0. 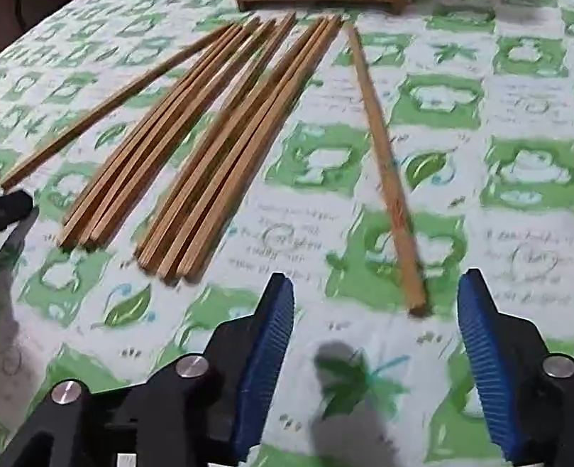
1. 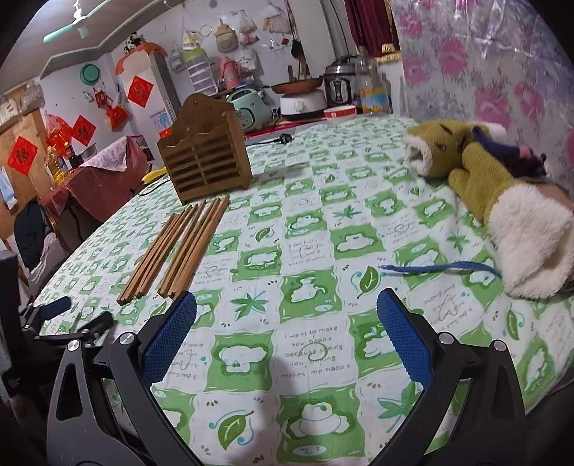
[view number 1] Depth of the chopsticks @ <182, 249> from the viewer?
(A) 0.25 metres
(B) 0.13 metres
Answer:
(A)
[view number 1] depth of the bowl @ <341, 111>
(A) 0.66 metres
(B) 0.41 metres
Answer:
(A)
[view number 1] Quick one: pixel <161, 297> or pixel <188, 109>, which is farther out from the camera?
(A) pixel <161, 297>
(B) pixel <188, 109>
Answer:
(B)
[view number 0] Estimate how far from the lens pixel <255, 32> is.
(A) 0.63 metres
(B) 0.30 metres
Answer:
(B)
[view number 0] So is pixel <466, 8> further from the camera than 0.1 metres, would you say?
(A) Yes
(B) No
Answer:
(A)
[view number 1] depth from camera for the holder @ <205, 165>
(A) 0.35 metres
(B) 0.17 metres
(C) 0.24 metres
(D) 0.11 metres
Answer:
(A)
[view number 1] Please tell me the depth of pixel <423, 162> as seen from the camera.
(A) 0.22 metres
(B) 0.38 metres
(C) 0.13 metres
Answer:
(A)
